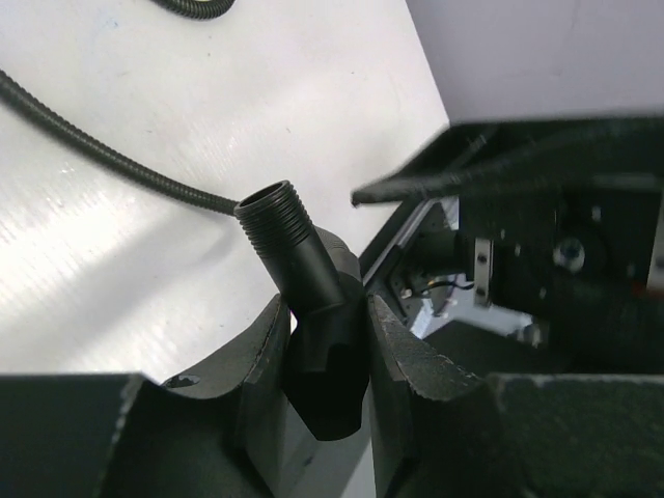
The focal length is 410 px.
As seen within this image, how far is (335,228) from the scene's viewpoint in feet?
1.515

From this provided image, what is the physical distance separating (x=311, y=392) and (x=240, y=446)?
0.167 feet

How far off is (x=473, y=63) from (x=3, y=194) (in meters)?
0.687

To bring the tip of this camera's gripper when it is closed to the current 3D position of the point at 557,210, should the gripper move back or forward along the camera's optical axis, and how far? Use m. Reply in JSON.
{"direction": "forward", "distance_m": 0.031}

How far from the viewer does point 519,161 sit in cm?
15.6

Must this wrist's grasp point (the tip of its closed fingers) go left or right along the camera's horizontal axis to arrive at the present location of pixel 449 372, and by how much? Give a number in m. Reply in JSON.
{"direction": "right", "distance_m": 0.024}

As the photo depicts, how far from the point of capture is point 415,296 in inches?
22.02

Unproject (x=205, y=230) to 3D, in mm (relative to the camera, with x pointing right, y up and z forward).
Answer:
(-107, 21, 337)

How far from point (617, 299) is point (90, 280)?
11.84 inches

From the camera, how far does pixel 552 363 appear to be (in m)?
0.181

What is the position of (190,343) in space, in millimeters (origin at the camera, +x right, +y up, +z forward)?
(-114, -70, 320)

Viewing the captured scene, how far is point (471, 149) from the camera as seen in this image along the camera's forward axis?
173mm

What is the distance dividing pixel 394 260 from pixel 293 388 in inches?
16.66

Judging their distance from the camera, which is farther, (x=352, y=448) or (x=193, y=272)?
(x=352, y=448)

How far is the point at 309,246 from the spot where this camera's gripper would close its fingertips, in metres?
0.028

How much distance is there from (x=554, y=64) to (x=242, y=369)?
734 mm

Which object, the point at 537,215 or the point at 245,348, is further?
the point at 537,215

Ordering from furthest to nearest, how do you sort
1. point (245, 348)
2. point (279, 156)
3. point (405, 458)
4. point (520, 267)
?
1. point (279, 156)
2. point (520, 267)
3. point (245, 348)
4. point (405, 458)

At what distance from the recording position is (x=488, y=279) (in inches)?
8.77

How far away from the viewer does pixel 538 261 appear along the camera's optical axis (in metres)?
0.199

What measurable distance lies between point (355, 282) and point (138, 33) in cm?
28.6

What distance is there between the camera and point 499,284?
222 mm

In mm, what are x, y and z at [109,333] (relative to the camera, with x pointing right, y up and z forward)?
(-155, -53, 276)

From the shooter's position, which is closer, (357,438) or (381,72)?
(357,438)

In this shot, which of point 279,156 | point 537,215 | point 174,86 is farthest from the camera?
point 279,156

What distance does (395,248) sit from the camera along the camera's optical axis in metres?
0.537

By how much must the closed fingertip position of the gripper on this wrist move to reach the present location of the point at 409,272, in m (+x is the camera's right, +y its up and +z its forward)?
(0.101, -0.005, 0.401)
